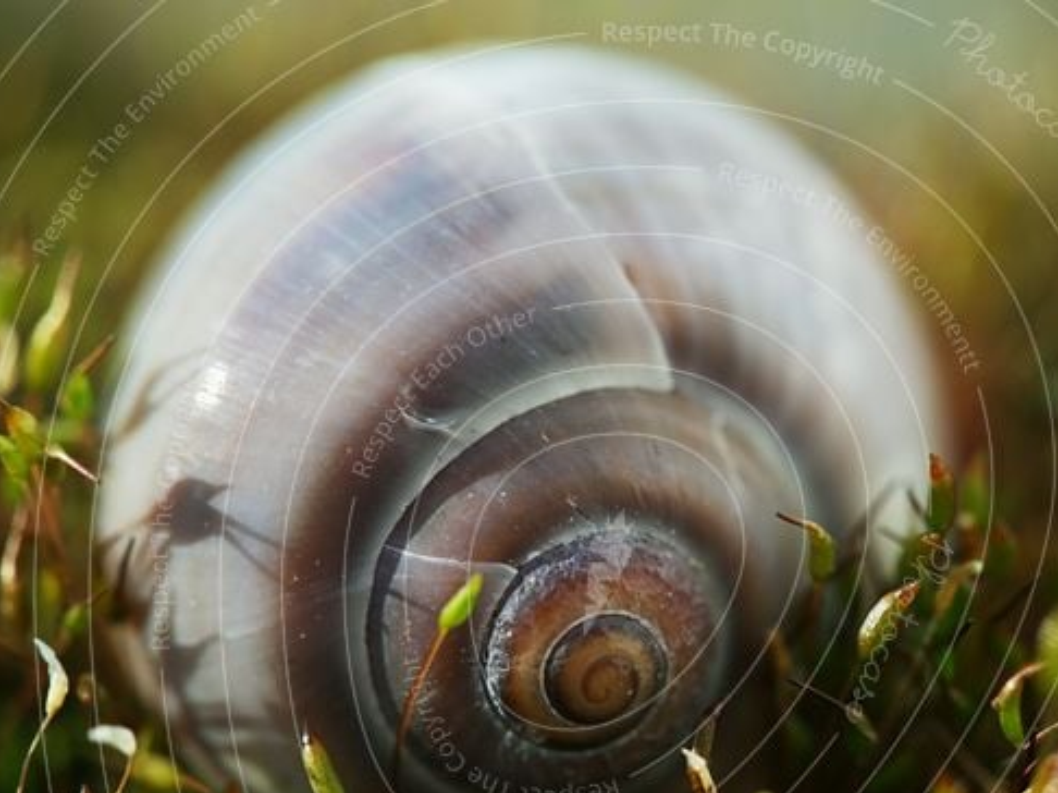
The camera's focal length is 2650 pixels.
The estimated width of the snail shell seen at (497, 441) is 3 centimetres.
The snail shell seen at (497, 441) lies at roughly 9 centimetres from the camera.
